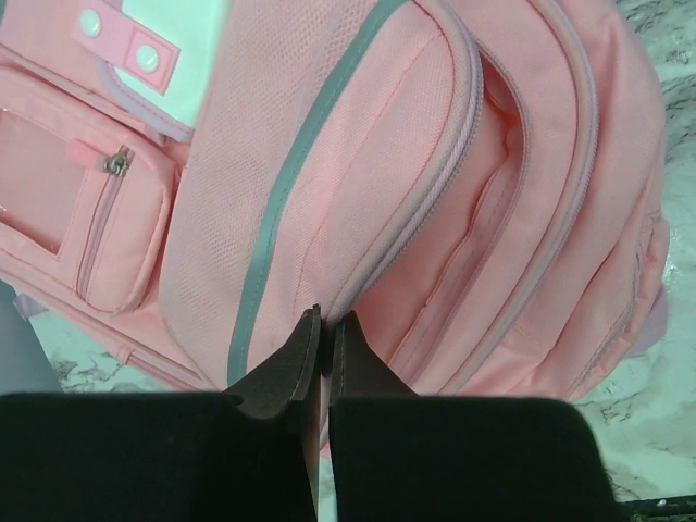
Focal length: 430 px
If I'm looking through this camera, how far away is pixel (275,278)?
A: 81 millimetres B: 162 millimetres
Answer: B
camera to pixel (414,133) distance pls
A: 229 millimetres B: 134 millimetres
Answer: B
how far away is pixel (344,290) from the camera in this shot
A: 132 millimetres B: 67 millimetres
Answer: A
